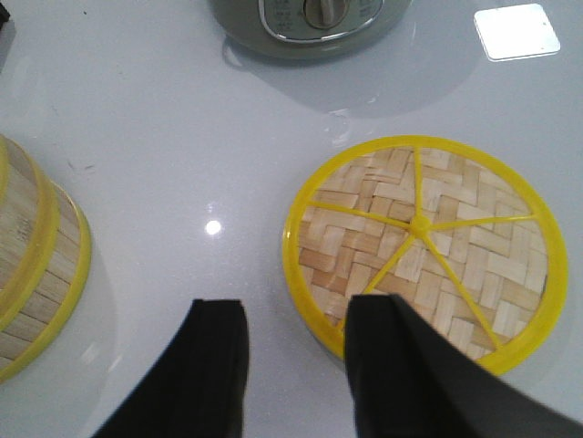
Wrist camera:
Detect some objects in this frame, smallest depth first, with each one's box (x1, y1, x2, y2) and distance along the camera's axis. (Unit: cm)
- round woven bamboo lid: [282, 136, 568, 373]; 34.9 cm
- bamboo steamer basket: [0, 135, 91, 381]; 35.9 cm
- gray kitchen appliance: [209, 0, 411, 59]; 44.1 cm

